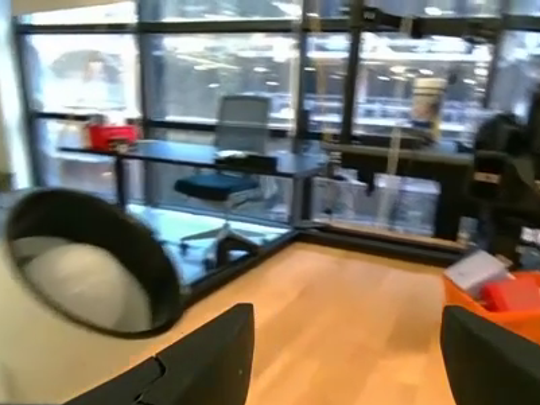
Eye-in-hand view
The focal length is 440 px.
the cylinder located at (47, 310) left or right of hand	Left
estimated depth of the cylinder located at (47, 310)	20.8 cm
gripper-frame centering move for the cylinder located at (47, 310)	13.4 cm left, 4.4 cm down
